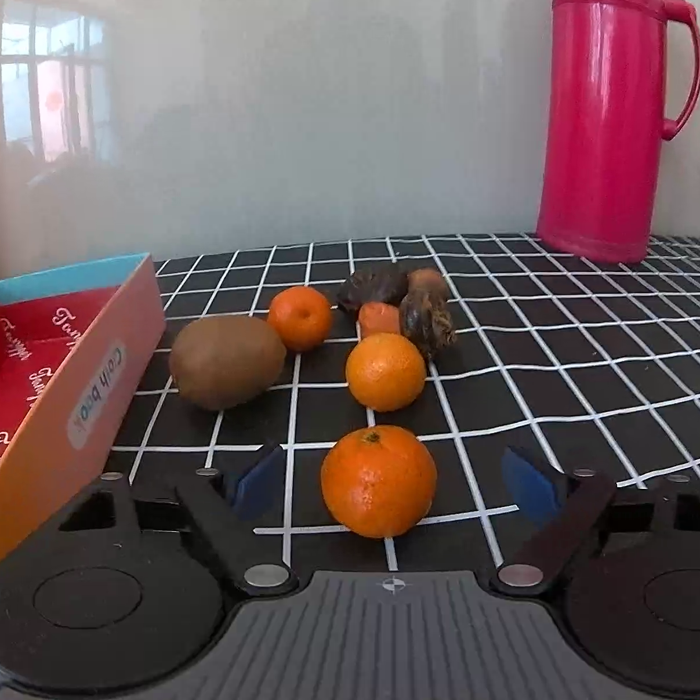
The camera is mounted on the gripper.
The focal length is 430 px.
The physical width of the orange fruit at pixel (x=380, y=473) comes out to 0.041m.
Seen from the camera, the kiwi at pixel (x=225, y=361) lies at a depth of 0.194m.
Depth-wise, of the orange fruit at pixel (x=380, y=473) and the pink thermos jug, the nearer is the orange fruit.
